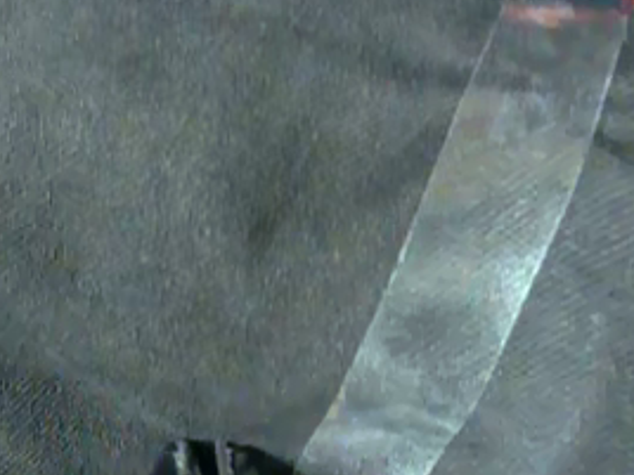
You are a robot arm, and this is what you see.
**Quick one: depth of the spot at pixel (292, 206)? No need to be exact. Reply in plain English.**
From the viewpoint of this photo, the spot at pixel (292, 206) is 5 inches away.

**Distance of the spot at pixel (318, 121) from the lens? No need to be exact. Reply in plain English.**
In this image, the depth of the spot at pixel (318, 121) is roughly 5 inches.

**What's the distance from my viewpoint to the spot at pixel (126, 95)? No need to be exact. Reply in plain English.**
The z-distance from the camera to the spot at pixel (126, 95) is 5 inches.

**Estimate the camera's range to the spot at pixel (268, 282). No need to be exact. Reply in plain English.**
From where the picture was taken, the spot at pixel (268, 282) is about 5 inches away.

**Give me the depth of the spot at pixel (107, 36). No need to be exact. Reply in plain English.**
The spot at pixel (107, 36) sits 5 inches from the camera.

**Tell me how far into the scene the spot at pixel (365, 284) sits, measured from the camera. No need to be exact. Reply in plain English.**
The distance between the lens and the spot at pixel (365, 284) is 5 inches.

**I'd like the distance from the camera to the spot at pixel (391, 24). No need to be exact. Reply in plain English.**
The depth of the spot at pixel (391, 24) is 5 inches.

